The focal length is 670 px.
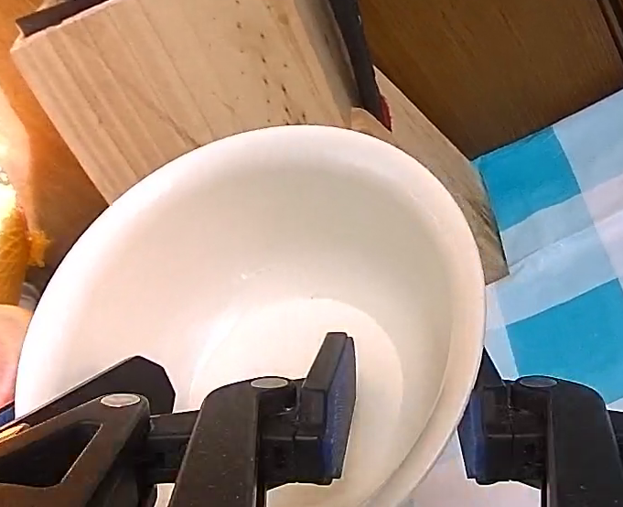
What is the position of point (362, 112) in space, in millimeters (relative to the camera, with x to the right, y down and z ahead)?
(20, -57, 271)

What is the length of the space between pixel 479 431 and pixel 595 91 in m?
0.289

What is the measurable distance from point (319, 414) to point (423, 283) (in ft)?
0.158

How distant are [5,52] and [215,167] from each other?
0.210 metres

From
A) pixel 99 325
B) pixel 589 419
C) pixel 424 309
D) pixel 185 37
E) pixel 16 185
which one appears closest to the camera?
pixel 589 419

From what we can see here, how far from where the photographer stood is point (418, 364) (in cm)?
13.9

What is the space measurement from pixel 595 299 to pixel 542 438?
205mm

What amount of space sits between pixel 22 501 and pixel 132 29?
0.632 ft

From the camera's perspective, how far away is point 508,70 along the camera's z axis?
0.325 meters

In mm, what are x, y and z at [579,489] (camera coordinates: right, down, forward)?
(28, 26, 68)

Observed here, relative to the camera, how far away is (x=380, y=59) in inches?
12.56

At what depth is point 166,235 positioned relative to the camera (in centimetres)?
17.0

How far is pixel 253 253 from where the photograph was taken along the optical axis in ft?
0.564

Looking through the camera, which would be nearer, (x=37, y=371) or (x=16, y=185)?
(x=37, y=371)

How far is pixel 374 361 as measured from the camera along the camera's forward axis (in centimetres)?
15.3

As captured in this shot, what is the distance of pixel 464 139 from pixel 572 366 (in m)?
0.143

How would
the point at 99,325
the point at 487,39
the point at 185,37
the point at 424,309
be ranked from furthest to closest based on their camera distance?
1. the point at 487,39
2. the point at 185,37
3. the point at 99,325
4. the point at 424,309

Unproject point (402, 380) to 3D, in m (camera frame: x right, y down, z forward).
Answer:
(0.019, 0.027, 0.143)

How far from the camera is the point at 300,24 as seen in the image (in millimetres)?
222

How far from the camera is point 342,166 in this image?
0.497 ft

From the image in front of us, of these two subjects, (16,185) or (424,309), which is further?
(16,185)

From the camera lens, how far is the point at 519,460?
9.4 centimetres

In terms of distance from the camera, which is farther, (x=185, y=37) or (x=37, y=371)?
(x=185, y=37)
